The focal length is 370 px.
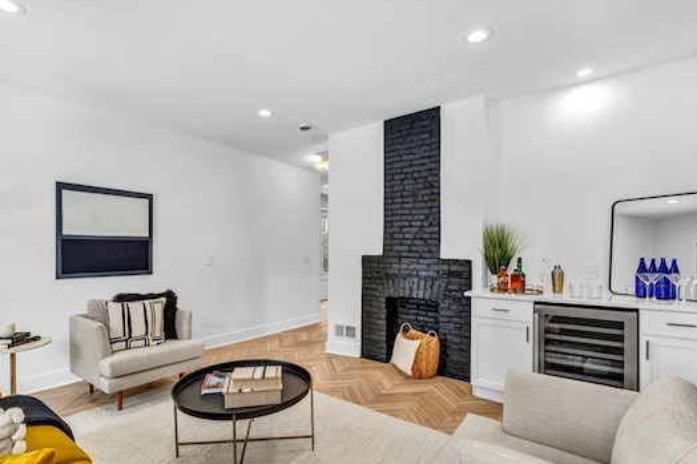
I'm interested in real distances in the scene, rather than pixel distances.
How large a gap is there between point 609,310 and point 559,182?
124 centimetres

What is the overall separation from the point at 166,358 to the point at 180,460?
1066mm

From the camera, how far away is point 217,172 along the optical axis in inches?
186

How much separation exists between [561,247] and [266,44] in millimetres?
2906

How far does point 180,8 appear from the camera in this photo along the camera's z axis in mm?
2146

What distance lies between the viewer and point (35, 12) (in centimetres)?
210

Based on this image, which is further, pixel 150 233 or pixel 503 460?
pixel 150 233

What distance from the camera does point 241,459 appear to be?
199cm

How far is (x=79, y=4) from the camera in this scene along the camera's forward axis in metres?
2.07

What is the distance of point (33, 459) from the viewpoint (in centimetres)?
78

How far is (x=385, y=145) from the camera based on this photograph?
4.18 metres

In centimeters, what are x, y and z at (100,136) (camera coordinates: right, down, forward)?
(-248, -95, 356)

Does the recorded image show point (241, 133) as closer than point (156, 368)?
No

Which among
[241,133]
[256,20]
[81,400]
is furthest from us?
[241,133]

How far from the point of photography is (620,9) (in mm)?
2383

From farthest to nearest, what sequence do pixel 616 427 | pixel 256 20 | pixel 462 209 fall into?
pixel 462 209 > pixel 256 20 > pixel 616 427

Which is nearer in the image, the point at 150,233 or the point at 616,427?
the point at 616,427

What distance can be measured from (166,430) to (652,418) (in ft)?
8.41

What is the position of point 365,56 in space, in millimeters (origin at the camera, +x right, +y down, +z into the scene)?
(105, -1266, 2781)

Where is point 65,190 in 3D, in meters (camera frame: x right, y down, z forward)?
(-2.62, -0.38, 3.25)

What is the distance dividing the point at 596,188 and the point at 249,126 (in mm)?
3398

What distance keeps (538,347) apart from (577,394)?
1.44 metres

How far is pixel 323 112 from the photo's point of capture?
12.6 feet
